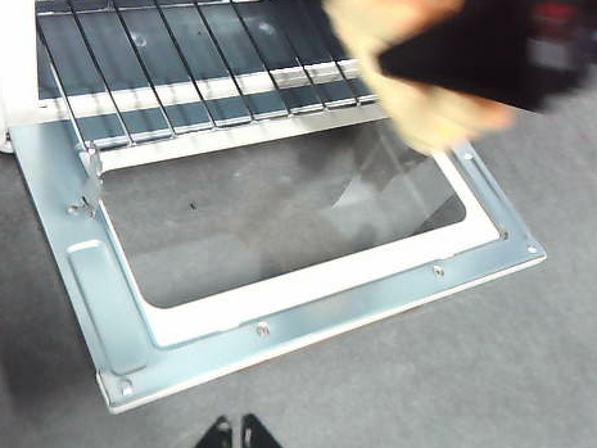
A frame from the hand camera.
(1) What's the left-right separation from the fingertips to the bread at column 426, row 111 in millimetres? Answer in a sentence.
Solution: Centering the tool tip on the bread at column 426, row 111 calls for a sideways translation of 87 mm to the right.
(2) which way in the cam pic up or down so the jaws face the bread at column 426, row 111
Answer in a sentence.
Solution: To line up on the bread at column 426, row 111, the camera view shows the gripper should go up.
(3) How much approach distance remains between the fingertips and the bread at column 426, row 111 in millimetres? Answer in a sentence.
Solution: Along where the gripper points, the separation between its tips and the bread at column 426, row 111 is 168 mm.
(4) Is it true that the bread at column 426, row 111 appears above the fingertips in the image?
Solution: Yes.
